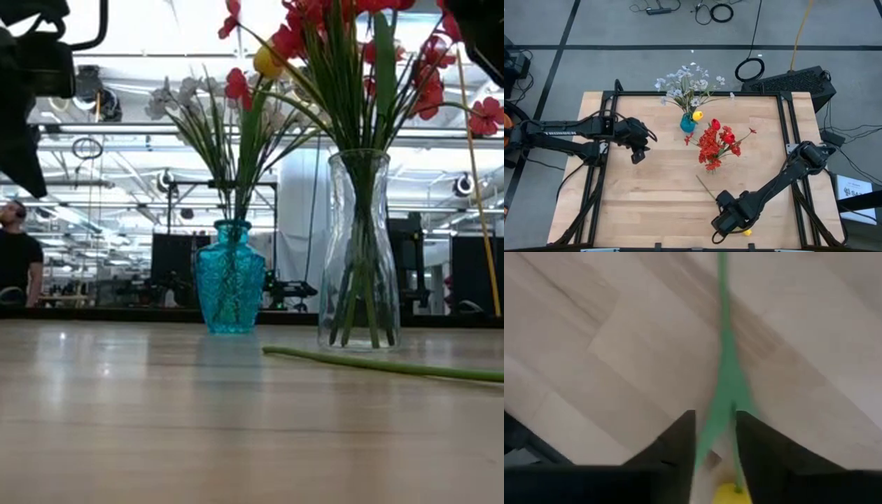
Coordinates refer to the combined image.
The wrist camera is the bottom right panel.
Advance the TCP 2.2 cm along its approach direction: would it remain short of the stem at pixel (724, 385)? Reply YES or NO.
YES
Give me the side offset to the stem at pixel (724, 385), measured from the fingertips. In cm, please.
right by 1
